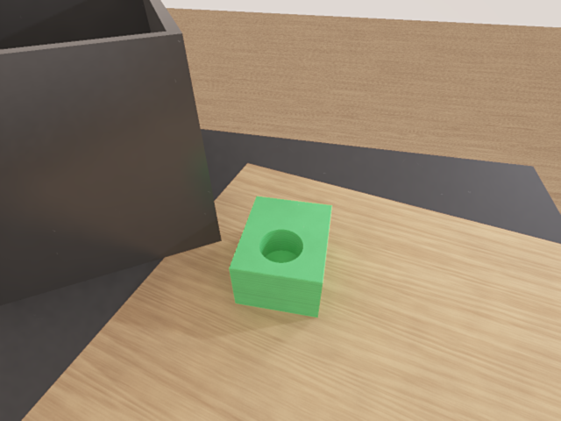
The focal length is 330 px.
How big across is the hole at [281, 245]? 3.6 cm
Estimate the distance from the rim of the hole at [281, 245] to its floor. 2.8 cm
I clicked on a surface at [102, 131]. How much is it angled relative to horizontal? 90 degrees
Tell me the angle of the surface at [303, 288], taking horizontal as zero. 90 degrees
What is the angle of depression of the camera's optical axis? 43 degrees
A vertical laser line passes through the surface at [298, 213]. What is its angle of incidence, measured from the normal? 0 degrees
